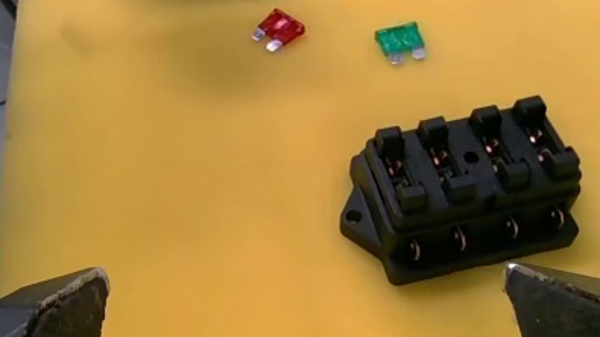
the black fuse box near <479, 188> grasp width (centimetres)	4.8
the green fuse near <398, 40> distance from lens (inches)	10.0
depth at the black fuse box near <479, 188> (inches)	7.1
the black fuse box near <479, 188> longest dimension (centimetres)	7.5
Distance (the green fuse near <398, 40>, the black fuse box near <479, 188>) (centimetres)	10.1
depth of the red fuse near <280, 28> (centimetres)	26.7
